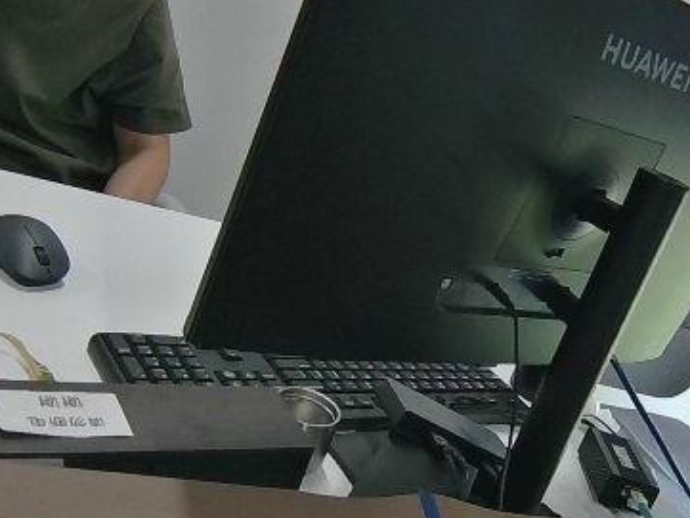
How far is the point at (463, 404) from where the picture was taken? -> ~881 millimetres
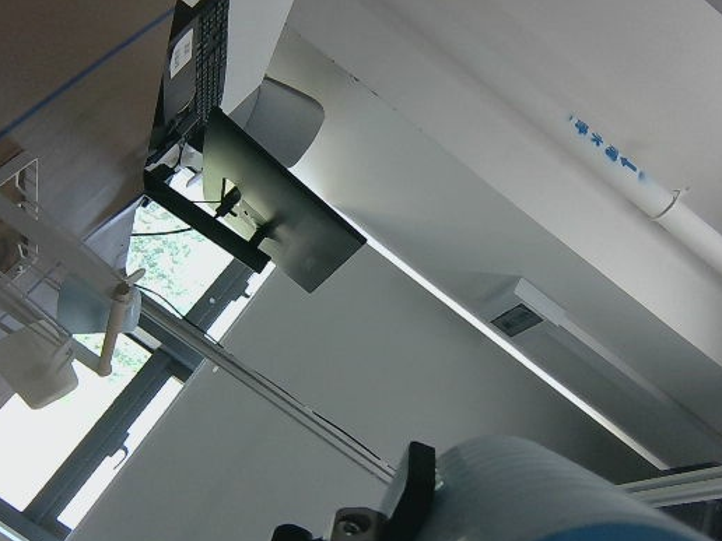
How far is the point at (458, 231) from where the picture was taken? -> ~2673 millimetres
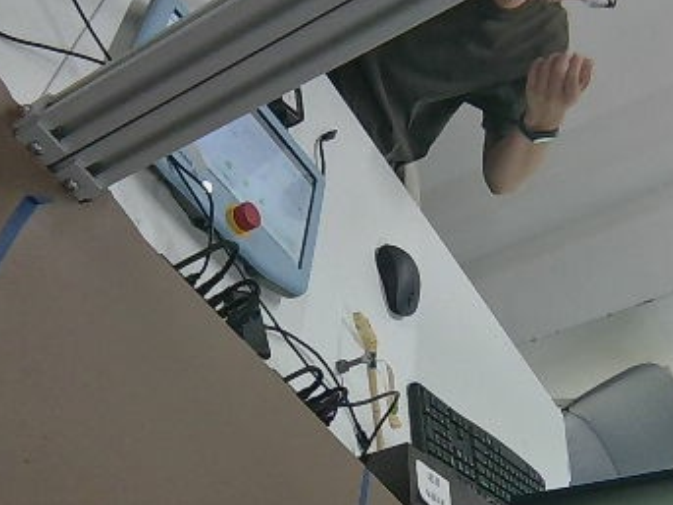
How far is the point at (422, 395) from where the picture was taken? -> ~1213 millimetres
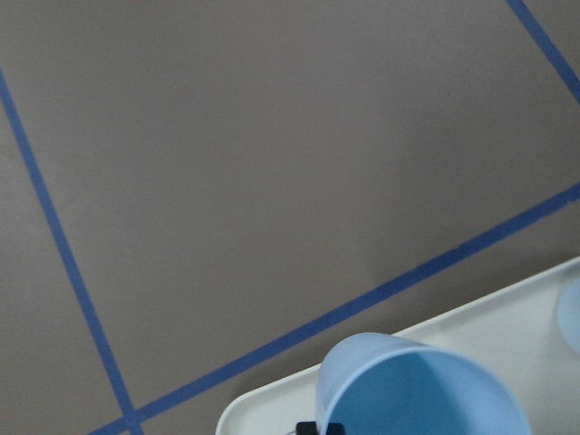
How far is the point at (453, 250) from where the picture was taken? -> ~297 millimetres
